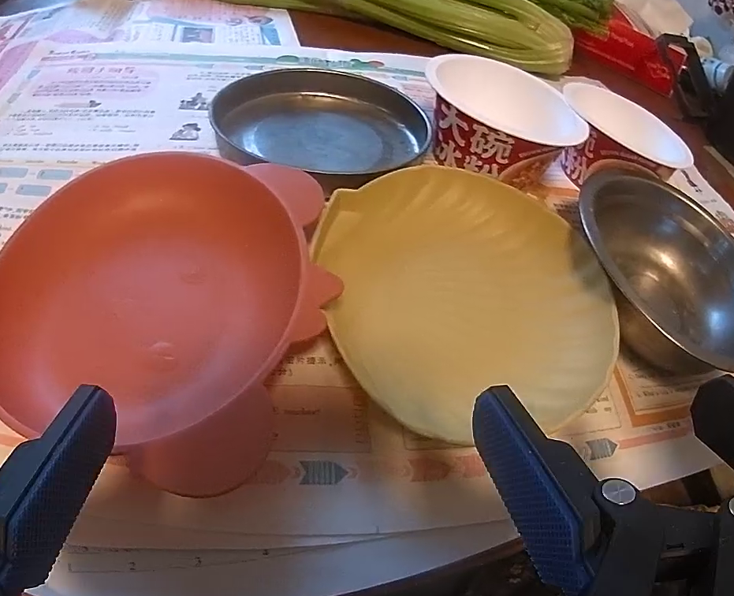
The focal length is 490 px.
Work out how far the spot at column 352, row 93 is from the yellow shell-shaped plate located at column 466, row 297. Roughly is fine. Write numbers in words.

Nineteen centimetres.

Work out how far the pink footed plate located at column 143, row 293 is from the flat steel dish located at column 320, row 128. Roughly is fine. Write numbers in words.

Seventeen centimetres.

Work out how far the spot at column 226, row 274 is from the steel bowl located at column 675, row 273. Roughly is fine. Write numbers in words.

Twenty-seven centimetres.

